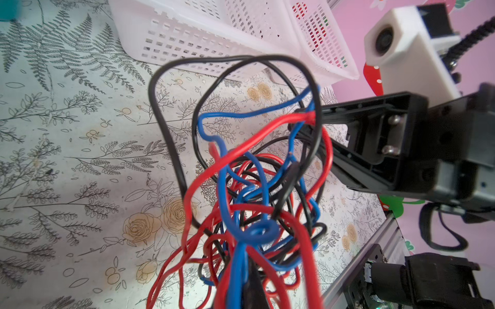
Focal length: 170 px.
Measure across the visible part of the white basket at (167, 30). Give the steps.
Real size ≈ 24.5 cm
Edge pixels: (118, 32), (294, 32)
Size in pixels = 294 - 118 = 176 px
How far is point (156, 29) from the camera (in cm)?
17.3
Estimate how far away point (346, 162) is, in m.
0.127
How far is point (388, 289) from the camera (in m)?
0.321
